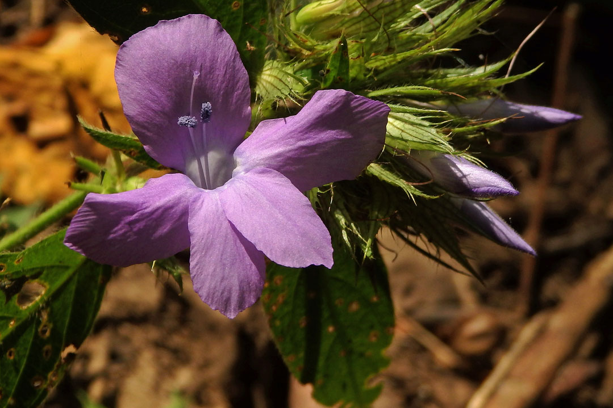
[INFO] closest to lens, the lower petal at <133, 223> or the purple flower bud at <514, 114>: The lower petal
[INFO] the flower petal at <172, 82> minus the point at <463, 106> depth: -2.3 cm
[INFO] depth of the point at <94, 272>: 13.8 cm
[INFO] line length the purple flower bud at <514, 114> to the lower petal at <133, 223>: 5.8 cm
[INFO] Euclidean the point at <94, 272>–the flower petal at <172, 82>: 4.0 cm
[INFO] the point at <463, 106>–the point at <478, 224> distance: 1.9 cm
